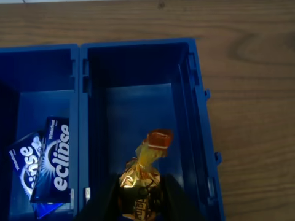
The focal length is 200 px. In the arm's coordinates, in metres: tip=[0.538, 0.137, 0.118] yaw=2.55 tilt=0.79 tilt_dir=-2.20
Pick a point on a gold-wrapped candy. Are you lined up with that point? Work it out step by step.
Gold-wrapped candy: at (143, 178)
Going straight down, the gripper lands at: (145, 174)
Gap right in the image ≈ -0.002 m
Gap up in the image ≈ -0.001 m
Image right, in the arm's axes = (cos(yaw), sin(yaw)) = (cos(2.55), sin(2.55)) = (-0.830, 0.558)
Image up, in the arm's axes = (-sin(yaw), cos(yaw)) = (-0.558, -0.830)
Move = gap right × image right + gap up × image up = -0.002 × (-0.830, 0.558) + (-0.001) × (-0.558, -0.830) = (0.002, 0.000) m
New position = tip + move = (0.538, 0.137) + (0.002, 0.000) = (0.540, 0.137) m
Distance to move = √(0.002² + 0.000²) = 0.002 m
Lined up (within 0.02 m)? 0.002 < 0.02, so yes
